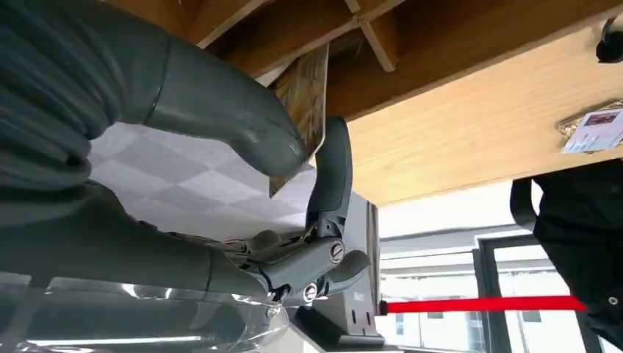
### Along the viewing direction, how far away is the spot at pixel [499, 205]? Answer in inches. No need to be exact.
Roughly 100 inches from the viewpoint.

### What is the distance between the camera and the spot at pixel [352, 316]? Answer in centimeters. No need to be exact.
Looks like 115 centimeters.

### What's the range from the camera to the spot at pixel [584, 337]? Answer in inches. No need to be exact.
Around 105 inches.

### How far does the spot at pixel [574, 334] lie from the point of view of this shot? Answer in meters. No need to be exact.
About 2.73 meters.

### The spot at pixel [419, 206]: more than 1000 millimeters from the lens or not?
yep

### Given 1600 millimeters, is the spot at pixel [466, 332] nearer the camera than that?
nope

